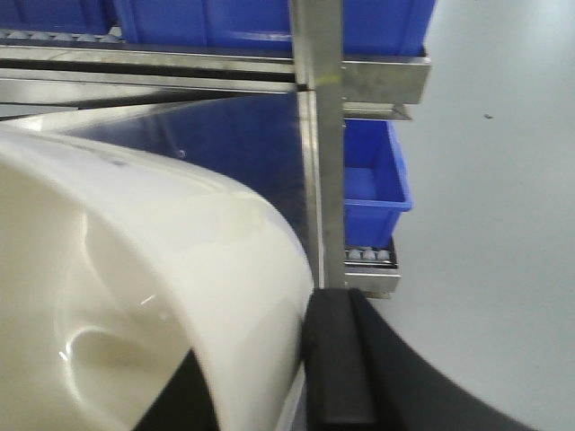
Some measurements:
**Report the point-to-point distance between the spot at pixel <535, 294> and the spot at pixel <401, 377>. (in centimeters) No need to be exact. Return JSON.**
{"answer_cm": 137}

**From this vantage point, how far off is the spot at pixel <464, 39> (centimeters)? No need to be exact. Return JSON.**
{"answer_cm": 215}

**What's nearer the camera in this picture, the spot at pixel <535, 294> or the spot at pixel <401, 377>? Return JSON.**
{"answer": "spot at pixel <401, 377>"}

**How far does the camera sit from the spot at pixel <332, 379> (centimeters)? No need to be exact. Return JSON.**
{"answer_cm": 8}

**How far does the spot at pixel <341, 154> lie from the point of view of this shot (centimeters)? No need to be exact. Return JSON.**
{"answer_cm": 67}

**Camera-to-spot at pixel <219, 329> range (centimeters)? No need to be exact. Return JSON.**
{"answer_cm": 8}

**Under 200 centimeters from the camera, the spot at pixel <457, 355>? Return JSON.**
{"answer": true}

